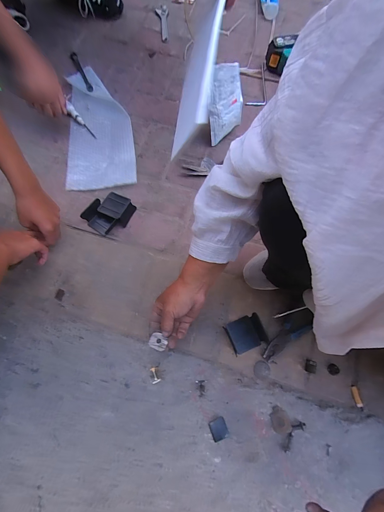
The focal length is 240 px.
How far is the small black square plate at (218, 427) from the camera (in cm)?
47.3
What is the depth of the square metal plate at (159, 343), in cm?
44.1
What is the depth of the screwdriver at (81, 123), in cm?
72.3
